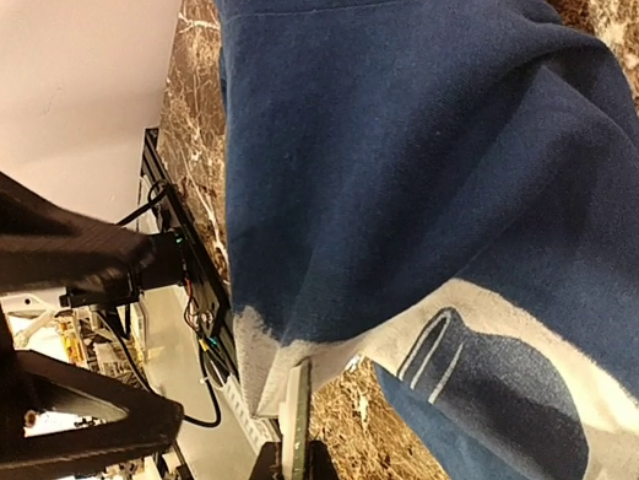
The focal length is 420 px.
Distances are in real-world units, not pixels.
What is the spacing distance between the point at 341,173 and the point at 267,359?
0.055 metres

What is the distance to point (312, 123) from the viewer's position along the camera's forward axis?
121 mm

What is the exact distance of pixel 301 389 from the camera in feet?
0.301

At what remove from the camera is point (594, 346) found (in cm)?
11.1

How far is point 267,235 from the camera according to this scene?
12.0cm

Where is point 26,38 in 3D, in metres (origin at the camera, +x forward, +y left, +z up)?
(0.360, 0.331, 0.233)

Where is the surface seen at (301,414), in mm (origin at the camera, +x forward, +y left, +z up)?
(85, 4, -37)

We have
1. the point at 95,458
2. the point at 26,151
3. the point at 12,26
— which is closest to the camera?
the point at 95,458

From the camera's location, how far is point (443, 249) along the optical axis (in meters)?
0.116

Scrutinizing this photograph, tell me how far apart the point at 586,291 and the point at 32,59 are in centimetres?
54.8

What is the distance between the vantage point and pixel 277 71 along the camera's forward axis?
12.4cm

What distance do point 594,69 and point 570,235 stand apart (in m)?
0.054

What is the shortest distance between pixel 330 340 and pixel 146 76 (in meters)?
0.506

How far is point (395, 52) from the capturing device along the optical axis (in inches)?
4.45

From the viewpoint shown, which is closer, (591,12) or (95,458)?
(95,458)

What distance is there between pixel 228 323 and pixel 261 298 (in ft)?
1.039

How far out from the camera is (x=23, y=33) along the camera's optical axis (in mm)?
355

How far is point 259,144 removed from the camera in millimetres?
125

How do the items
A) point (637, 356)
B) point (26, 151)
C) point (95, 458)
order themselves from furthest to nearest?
point (26, 151) → point (637, 356) → point (95, 458)

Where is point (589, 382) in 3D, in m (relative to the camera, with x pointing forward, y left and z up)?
(0.112, -0.088, -0.045)

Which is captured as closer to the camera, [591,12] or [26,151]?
[591,12]

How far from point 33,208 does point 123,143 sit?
1.717 feet

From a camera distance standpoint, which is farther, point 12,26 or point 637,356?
point 12,26
